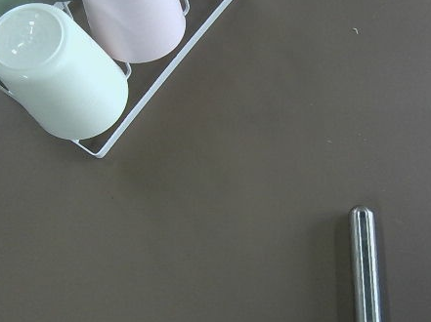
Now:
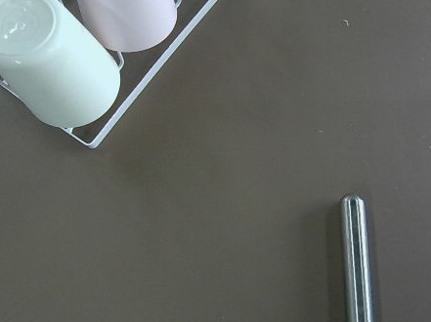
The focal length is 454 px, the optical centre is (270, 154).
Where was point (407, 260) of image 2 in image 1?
[416, 272]
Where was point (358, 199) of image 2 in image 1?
[367, 211]
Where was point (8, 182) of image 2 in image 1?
[14, 192]
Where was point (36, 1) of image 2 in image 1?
[44, 14]
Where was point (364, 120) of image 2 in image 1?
[373, 130]
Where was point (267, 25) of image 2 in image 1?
[275, 33]
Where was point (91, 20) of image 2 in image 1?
[99, 31]
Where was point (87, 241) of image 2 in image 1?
[94, 252]
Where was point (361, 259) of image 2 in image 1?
[370, 272]
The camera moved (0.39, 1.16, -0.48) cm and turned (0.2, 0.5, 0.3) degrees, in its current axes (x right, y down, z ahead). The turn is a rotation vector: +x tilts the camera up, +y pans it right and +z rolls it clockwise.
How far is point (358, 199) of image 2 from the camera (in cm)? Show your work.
Match in image 1: (367, 211)
Lens distortion: small
With the camera's turn undone = (367, 211) rotated by (-0.2, -0.5, -0.3) degrees = (363, 212)
Shift in y = 212 - 199 = 13 px
Pixels from centre = 212 - 154 = 58 px
Depth = (focal length · move down - pixels from centre · move ahead) / shift = (454 · 1.16 - 58 · (-0.48)) / 13 = (526.64 - (-27.84)) / 13 = 554.48 / 13 = 42.7 cm
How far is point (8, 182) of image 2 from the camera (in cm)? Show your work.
Match in image 1: (14, 192)
Lens distortion: small
With the camera's turn undone = (14, 192) rotated by (-0.2, -0.5, -0.3) degrees = (9, 195)
Shift in y = 195 - 182 = 13 px
Pixels from centre = 195 - 154 = 41 px
Depth = (focal length · move down - pixels from centre · move ahead) / shift = (454 · 1.16 - 41 · (-0.48)) / 13 = (526.64 - (-19.68)) / 13 = 546.32 / 13 = 42.0 cm
